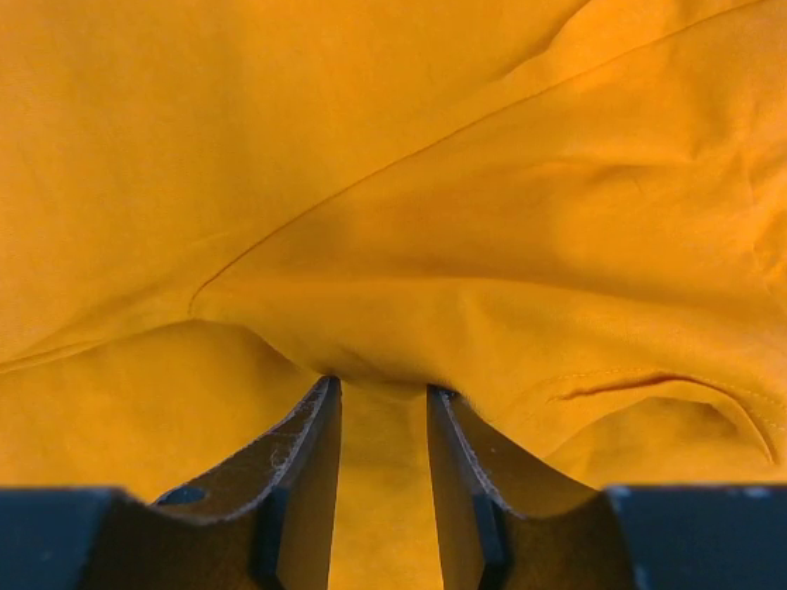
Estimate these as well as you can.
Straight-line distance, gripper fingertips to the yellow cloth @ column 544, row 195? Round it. around 8 cm
